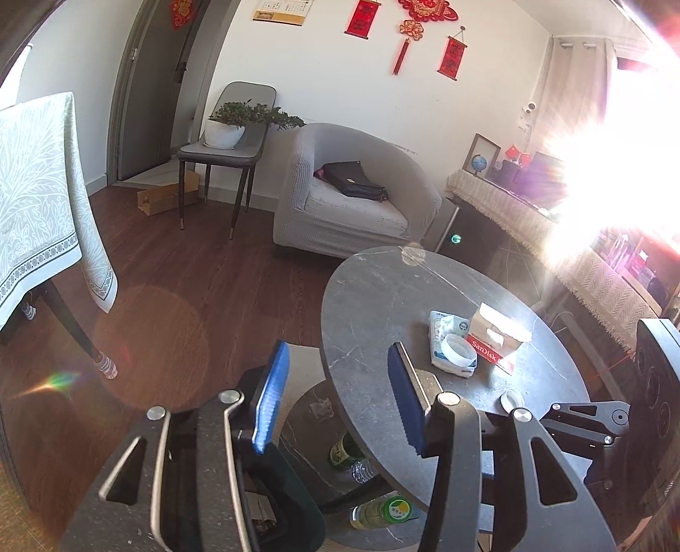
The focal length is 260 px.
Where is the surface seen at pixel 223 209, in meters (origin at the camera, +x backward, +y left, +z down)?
(-1.523, 0.733, -0.462)

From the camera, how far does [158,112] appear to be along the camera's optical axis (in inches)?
62.20

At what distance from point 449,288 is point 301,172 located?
0.769 metres

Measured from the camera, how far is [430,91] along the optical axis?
125.4cm

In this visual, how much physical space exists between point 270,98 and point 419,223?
43.19 inches

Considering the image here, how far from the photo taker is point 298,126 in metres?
1.263

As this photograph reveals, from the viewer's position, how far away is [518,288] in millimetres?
1417

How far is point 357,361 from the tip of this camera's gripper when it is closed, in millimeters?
97

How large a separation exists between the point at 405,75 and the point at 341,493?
1.918m

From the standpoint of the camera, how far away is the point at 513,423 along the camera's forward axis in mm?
60

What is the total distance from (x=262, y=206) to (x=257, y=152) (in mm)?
479

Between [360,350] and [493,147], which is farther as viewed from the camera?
[493,147]

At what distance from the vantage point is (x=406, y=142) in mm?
1468

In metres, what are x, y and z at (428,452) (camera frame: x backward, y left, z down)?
(-0.064, -0.028, 0.053)

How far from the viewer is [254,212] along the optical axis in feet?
5.265

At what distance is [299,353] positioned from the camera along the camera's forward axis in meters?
0.841

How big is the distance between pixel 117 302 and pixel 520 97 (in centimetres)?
263.5

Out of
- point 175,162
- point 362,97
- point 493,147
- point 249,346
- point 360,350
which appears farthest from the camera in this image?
point 175,162

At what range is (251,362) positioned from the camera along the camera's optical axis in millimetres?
755

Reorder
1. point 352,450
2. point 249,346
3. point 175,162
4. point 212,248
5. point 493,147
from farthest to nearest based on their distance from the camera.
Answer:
point 175,162, point 493,147, point 212,248, point 249,346, point 352,450

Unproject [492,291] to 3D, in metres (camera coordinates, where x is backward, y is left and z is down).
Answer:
(-0.443, -0.300, 0.020)

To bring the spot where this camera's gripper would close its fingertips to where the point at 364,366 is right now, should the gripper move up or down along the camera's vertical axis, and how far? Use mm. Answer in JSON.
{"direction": "down", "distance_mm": 39}

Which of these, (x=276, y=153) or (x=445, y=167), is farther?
(x=445, y=167)

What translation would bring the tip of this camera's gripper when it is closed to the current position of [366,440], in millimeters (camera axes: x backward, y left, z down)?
(-29, -21, 78)

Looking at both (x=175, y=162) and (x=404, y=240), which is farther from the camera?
(x=175, y=162)

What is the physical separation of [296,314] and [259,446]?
3.068ft

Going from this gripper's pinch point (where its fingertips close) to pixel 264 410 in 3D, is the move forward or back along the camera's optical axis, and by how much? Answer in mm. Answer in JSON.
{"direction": "back", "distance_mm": 52}
